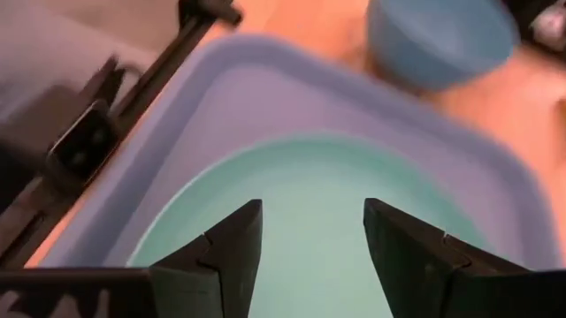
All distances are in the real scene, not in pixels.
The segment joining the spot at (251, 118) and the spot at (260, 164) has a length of 0.04 m.
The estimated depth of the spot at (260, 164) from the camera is 0.21 m.
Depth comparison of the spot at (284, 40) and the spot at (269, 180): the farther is the spot at (284, 40).
